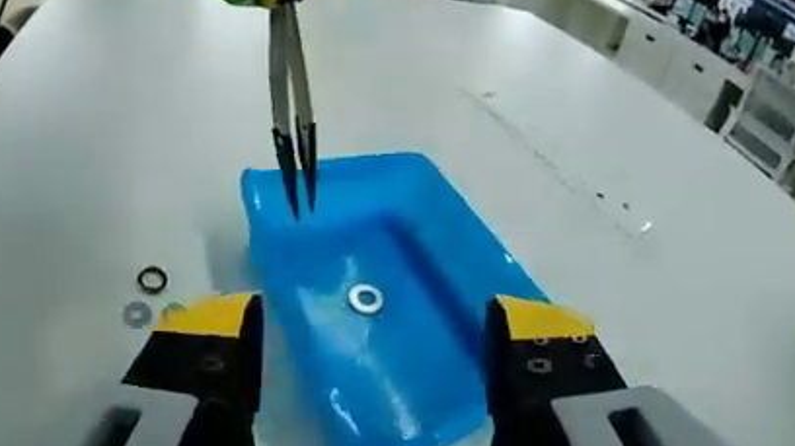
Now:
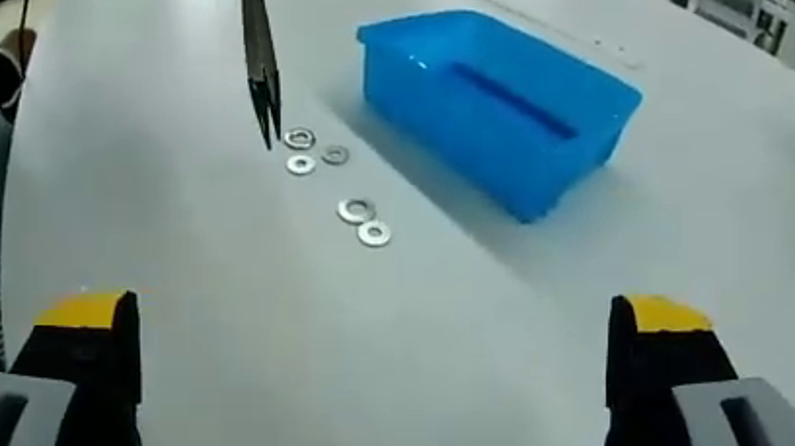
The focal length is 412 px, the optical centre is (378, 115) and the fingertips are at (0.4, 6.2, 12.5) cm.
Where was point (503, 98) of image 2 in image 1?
[425, 278]
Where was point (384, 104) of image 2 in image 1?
[262, 268]
